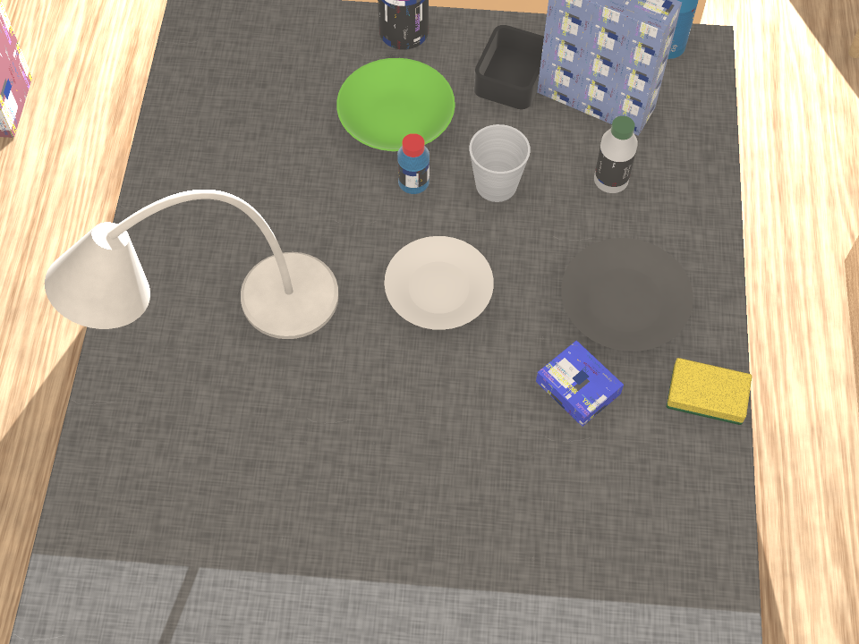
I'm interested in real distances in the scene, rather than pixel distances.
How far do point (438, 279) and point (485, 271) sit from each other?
0.063 m

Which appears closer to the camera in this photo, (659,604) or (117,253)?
(117,253)

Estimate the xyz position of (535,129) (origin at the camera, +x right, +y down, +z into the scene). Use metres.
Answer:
(0.152, -0.277, 1.813)

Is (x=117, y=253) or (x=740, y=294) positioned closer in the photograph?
(x=117, y=253)

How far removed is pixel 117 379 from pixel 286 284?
0.247 m

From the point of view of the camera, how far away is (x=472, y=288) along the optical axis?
1.674 m

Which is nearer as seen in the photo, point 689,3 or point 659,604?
point 659,604

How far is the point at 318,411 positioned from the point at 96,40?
146.5 cm

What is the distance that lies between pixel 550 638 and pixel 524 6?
1255 millimetres

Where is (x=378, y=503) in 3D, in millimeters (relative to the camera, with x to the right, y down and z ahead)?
(-63, 220, 1533)

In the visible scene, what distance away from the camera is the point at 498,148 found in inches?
68.59

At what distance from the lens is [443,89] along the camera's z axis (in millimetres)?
1816

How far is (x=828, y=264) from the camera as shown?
246.1cm

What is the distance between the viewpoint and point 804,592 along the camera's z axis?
2.139 metres

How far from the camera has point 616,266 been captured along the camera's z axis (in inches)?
66.71

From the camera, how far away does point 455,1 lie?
2291 millimetres

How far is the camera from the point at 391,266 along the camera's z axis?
1678mm
